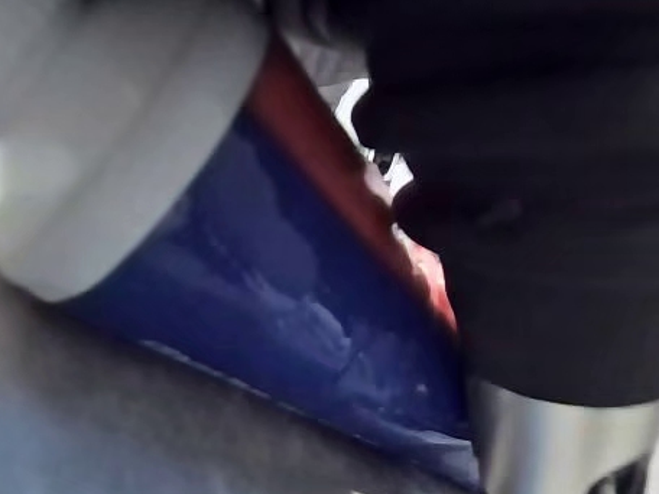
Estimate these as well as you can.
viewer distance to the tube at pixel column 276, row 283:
3 inches
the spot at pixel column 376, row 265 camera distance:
3 inches
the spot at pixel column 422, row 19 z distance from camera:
2 inches
